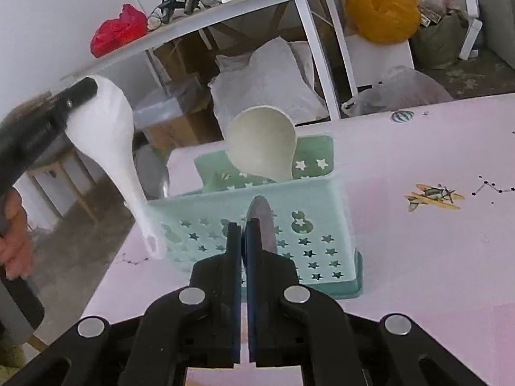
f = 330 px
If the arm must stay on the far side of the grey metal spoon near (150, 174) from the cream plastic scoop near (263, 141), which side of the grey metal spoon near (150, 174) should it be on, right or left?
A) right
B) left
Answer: B
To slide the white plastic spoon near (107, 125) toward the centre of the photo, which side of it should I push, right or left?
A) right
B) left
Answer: B
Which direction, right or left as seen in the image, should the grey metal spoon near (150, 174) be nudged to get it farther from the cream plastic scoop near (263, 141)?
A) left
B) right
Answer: A
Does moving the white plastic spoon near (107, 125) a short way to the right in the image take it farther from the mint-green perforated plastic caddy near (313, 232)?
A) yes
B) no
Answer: B
